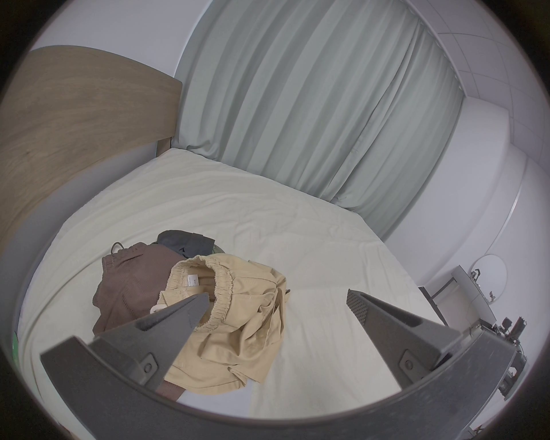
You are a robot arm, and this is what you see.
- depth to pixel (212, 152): 1032 millimeters
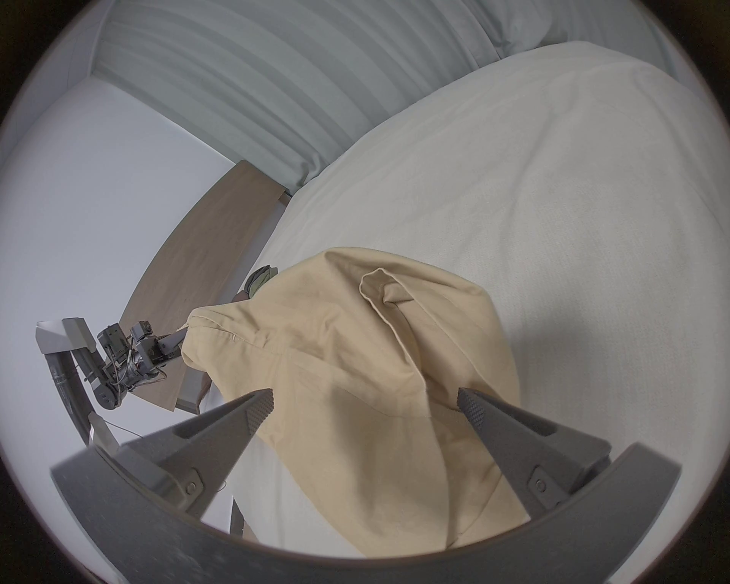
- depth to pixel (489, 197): 172 millimeters
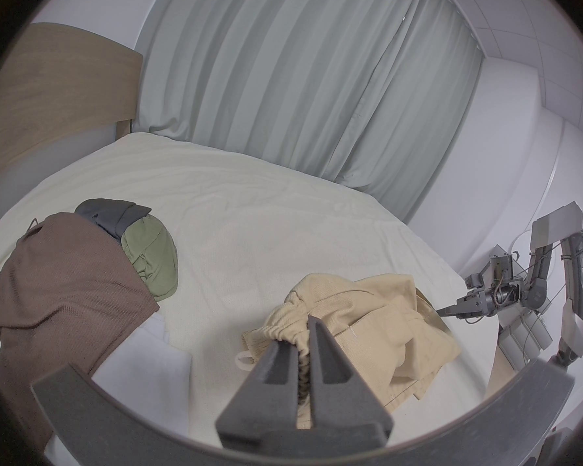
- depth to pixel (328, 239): 502 millimeters
